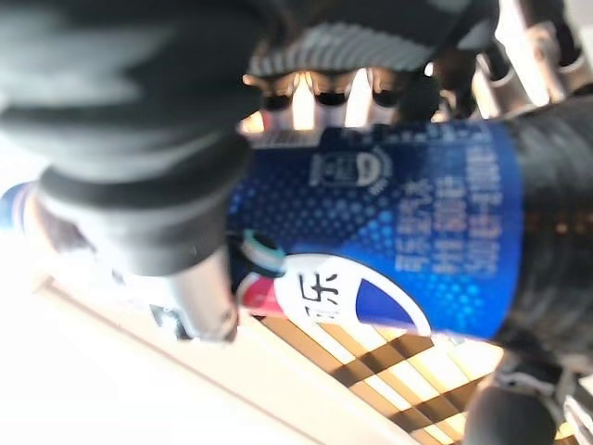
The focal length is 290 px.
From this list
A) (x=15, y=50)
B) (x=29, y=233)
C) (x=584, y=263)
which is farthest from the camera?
(x=29, y=233)

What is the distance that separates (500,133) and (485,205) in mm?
21

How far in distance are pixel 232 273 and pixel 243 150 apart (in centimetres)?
4.2

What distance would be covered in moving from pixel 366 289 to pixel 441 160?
0.135 ft

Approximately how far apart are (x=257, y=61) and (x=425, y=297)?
0.076 metres

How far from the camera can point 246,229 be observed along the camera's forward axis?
0.295ft

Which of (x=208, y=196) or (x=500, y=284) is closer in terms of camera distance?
(x=208, y=196)

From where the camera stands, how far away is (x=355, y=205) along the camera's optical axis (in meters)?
0.084

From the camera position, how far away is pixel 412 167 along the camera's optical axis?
0.257 ft

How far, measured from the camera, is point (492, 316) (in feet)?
0.254

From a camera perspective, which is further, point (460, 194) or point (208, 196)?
point (460, 194)

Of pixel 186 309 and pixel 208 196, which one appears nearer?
pixel 208 196

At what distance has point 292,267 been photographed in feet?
0.302

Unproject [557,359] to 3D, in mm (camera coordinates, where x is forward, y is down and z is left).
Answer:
(72, 31, -70)

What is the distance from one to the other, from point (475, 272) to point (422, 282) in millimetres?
13

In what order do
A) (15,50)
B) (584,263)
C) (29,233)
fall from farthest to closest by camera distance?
(29,233) → (584,263) → (15,50)

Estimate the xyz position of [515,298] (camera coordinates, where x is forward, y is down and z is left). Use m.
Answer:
(0.073, 0.015, -0.059)

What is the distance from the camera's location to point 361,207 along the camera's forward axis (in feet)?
0.273

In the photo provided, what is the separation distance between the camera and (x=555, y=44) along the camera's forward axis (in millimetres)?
122

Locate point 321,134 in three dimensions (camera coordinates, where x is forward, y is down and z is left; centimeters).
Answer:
(9.1, -3.2, -1.2)

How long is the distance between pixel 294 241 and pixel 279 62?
0.164ft

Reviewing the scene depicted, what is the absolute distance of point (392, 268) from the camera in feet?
0.272

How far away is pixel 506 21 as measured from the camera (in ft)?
0.416
